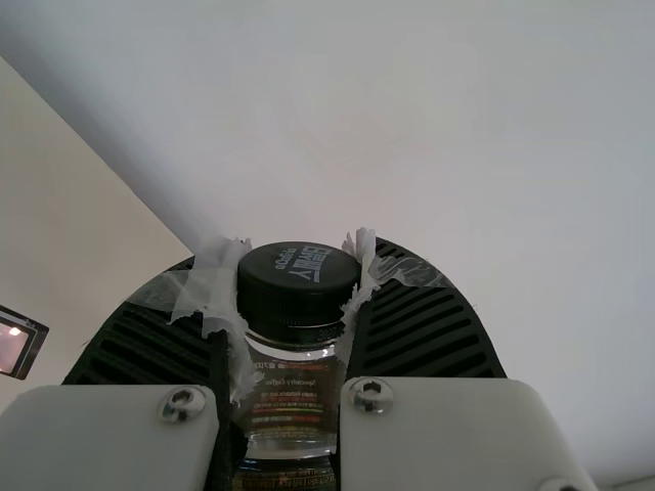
From where this photo was taken, how far away is the point at (187,129), in centimetres?
roughly 47.8 cm
Along the viewing direction, how far away is the point at (107,126), in centimetres?
roughly 47.5 cm
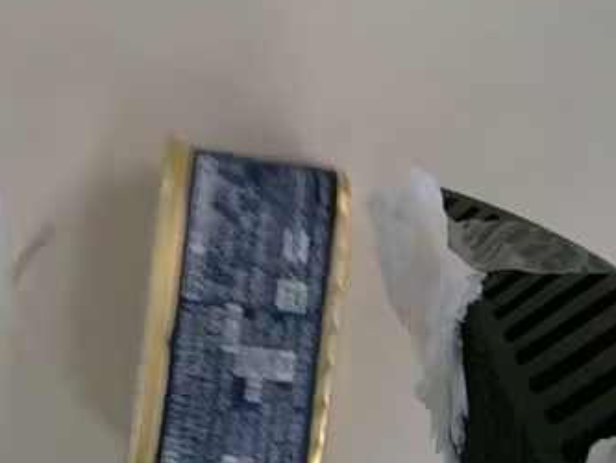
From where this photo was taken, how far away is the point at (237,110), in centimetres?
roughly 23.7 cm
Along the viewing direction, how far away is the point at (117,363), in centimetres?
roughly 23.1 cm
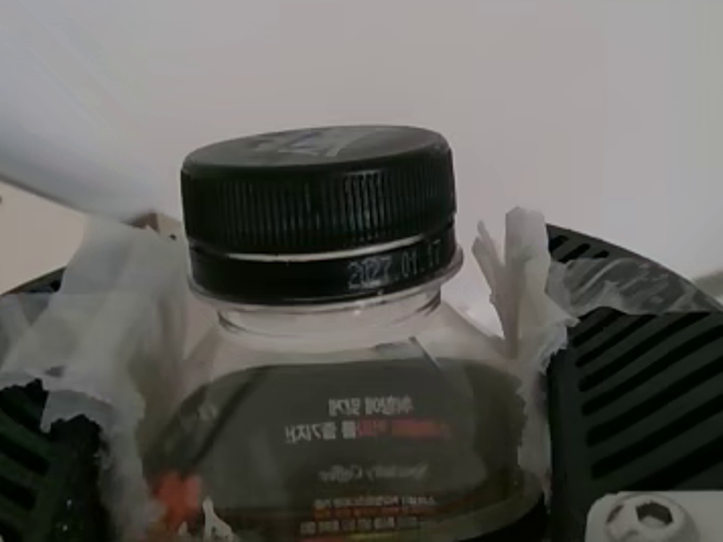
From where this photo was taken, how far away is the point at (57,118), in centimetres?
roughly 72.2 cm
Along the viewing direction, how far away is the point at (411,84), in centimetres?
roughly 77.0 cm
